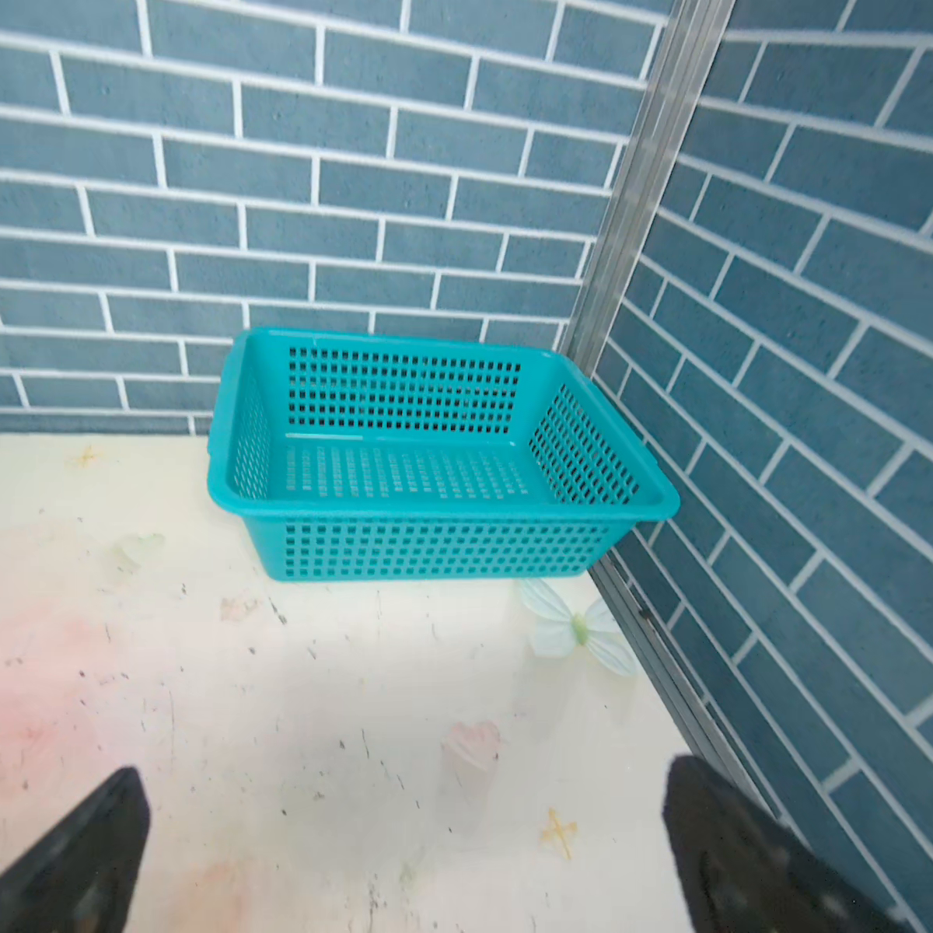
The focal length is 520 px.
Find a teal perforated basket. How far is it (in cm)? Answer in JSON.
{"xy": [405, 458], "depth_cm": 57.2}
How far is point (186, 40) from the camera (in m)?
0.382
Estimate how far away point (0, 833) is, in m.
0.276
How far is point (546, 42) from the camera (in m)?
0.427
